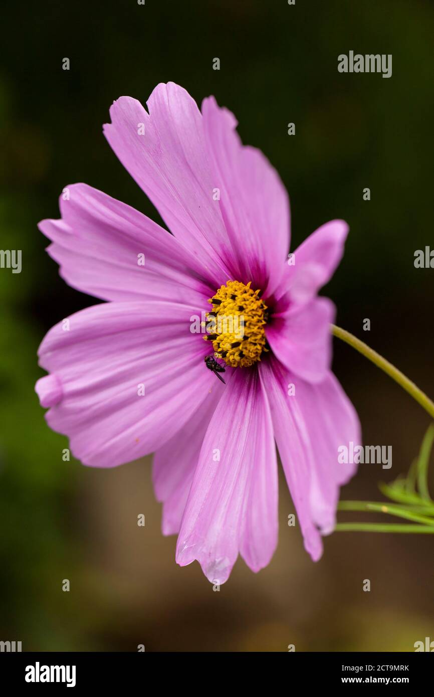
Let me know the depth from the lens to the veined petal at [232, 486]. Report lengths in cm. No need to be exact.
Roughly 15 cm from the viewpoint.
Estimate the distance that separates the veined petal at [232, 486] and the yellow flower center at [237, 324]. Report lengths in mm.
Roughly 24 mm.
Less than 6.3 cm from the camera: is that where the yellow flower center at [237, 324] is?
no
